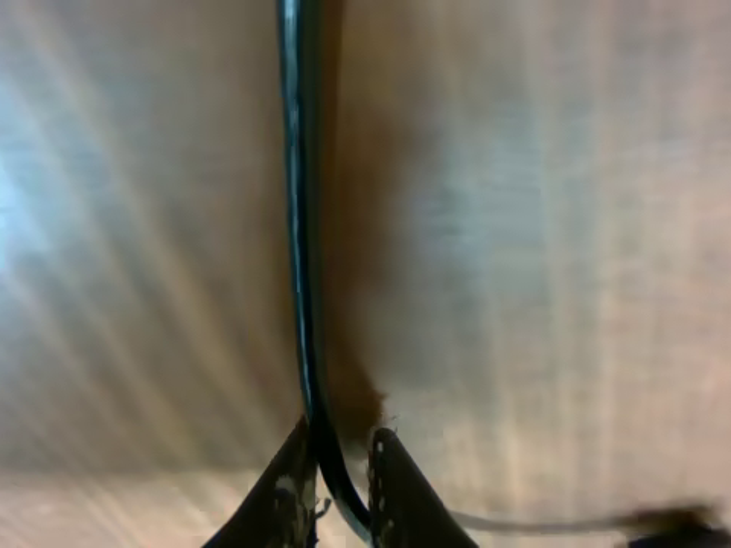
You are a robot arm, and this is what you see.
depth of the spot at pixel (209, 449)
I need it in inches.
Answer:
3.6 inches
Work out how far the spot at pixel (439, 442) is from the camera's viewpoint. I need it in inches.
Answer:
4.0 inches
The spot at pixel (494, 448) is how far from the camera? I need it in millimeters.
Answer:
106 millimeters
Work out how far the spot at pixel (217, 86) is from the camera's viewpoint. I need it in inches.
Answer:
2.4 inches
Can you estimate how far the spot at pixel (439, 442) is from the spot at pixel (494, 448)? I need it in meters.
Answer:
0.013 meters
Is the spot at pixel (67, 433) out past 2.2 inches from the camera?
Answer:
yes
